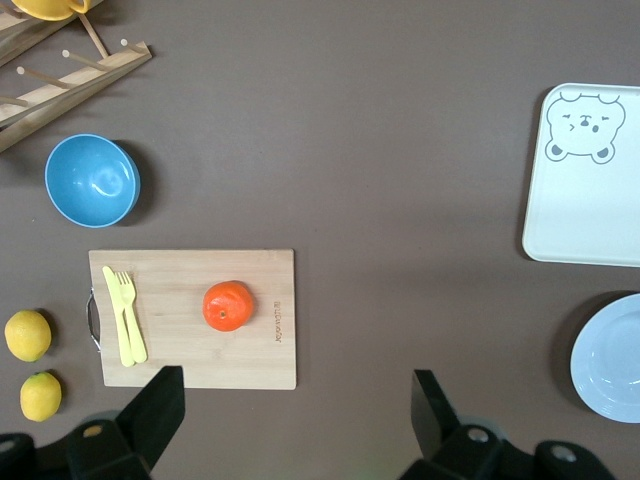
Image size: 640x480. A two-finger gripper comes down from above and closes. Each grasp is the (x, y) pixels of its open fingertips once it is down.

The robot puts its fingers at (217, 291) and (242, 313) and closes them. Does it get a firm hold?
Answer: No

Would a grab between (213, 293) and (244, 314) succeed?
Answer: No

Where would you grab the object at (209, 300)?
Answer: [[205, 286], [252, 321]]

